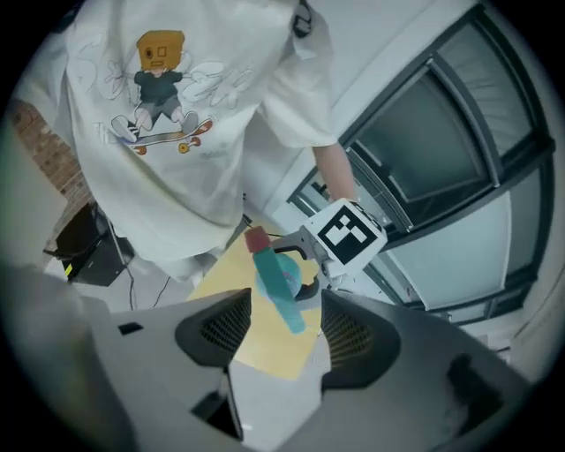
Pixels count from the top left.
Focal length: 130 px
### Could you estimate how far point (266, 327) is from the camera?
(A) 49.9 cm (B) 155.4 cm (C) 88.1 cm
(A) 49.9 cm

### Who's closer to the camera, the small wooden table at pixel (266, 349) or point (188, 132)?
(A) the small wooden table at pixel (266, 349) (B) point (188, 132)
(B) point (188, 132)

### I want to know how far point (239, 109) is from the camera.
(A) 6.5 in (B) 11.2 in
(A) 6.5 in

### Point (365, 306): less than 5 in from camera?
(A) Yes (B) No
(A) Yes

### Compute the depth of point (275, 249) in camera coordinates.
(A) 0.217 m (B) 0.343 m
(A) 0.217 m

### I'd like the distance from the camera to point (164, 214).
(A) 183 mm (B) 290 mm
(A) 183 mm

